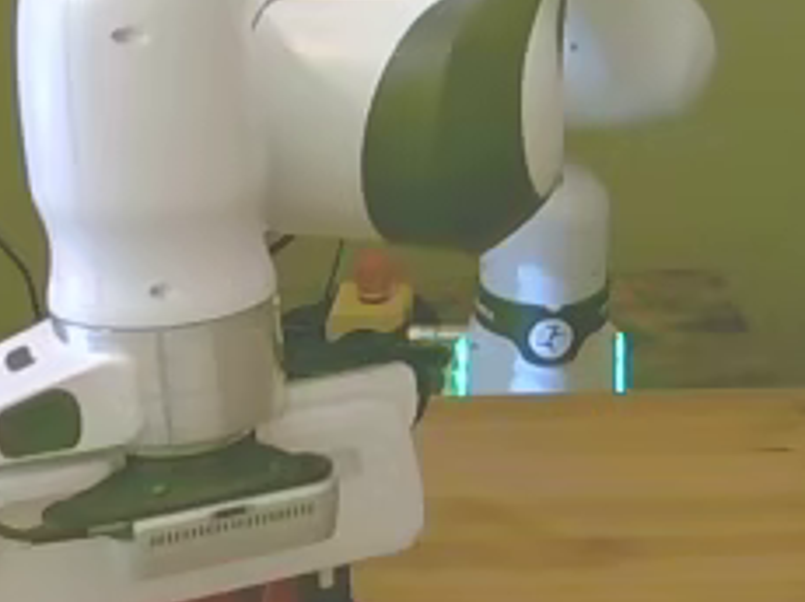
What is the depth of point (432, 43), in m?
0.492
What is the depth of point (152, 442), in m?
0.503
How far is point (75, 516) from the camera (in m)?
0.530
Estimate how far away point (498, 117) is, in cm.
49.1
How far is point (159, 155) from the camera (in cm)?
45.9
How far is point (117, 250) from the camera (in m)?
0.476
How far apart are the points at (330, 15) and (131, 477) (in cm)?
19.3
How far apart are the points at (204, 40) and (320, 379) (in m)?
0.151
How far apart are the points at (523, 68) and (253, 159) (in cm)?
10.4
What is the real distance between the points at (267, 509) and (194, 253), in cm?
12.1
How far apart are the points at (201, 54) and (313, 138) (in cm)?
6.9
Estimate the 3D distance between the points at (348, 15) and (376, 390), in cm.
14.5
